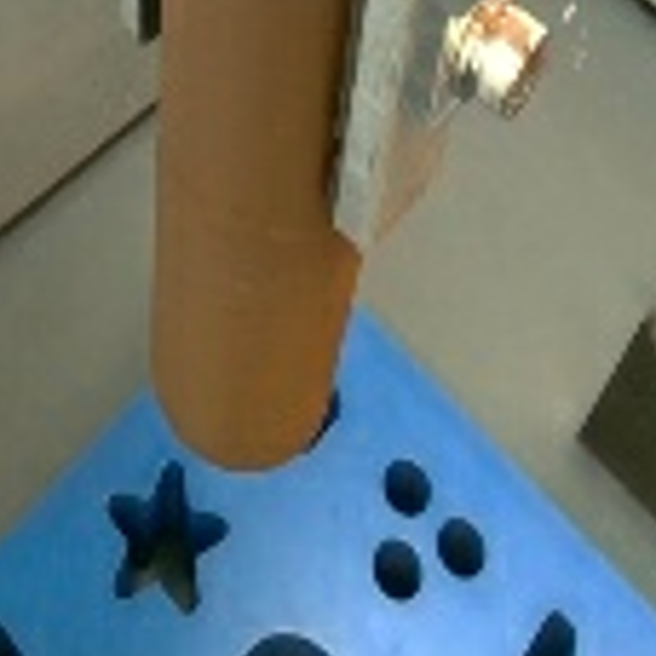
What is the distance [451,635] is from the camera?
1.114ft

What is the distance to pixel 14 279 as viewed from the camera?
438 mm

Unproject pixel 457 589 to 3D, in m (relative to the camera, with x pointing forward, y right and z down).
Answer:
(0.347, 0.047, 0.073)

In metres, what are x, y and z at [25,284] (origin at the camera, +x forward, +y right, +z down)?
(0.437, -0.151, -0.016)

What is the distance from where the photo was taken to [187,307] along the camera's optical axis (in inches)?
6.49

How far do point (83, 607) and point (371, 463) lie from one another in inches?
4.68

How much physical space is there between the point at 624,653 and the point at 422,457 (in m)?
0.09

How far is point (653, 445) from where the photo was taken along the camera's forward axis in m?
0.41

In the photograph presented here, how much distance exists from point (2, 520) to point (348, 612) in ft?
0.51

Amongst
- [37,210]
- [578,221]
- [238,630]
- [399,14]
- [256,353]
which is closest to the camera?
[399,14]

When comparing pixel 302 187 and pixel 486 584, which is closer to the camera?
pixel 302 187

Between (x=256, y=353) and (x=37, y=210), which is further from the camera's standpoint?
(x=37, y=210)

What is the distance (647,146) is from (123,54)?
0.30m

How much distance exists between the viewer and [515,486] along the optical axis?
370 mm

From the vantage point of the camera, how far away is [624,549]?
16.65 inches

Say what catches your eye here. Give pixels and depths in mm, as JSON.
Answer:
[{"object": "plain brown cylinder peg", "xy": [273, 129], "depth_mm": 135}]

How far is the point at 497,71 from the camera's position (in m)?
0.12

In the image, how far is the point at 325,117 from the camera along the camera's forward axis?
136 millimetres
